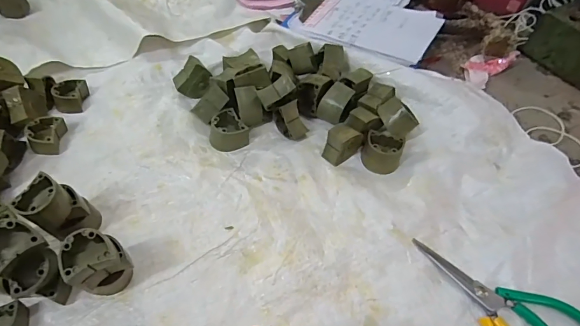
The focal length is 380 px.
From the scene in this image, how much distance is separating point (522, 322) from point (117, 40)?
63.9 cm

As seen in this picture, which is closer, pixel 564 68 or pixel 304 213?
pixel 304 213

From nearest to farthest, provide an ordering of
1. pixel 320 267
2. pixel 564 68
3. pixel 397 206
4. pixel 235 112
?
pixel 320 267
pixel 397 206
pixel 235 112
pixel 564 68

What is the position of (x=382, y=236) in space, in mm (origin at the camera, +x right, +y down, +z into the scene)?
(97, 80, 417)

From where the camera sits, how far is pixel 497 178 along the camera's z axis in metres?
0.472

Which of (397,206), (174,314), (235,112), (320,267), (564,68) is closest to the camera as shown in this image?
(174,314)

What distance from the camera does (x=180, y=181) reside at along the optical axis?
449 mm

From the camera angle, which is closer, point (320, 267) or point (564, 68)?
point (320, 267)

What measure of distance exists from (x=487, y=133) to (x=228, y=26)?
0.416 metres

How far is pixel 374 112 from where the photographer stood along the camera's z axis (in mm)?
492

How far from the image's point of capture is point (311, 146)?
0.497 m

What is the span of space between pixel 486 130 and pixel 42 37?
66.7 centimetres

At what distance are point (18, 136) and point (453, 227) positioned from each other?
0.532m

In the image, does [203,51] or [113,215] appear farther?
[203,51]

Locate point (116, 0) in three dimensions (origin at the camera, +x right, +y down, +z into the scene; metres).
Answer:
(-0.297, -0.276, 0.644)

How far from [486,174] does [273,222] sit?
0.855 feet

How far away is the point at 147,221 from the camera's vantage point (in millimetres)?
419

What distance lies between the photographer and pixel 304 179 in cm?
46.5

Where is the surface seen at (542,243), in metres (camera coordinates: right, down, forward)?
(0.264, 0.087, 0.425)

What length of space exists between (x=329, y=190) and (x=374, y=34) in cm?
28.5

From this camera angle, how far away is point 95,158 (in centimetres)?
46.0

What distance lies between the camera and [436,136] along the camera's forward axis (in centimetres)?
51.4

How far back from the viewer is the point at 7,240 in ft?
1.045
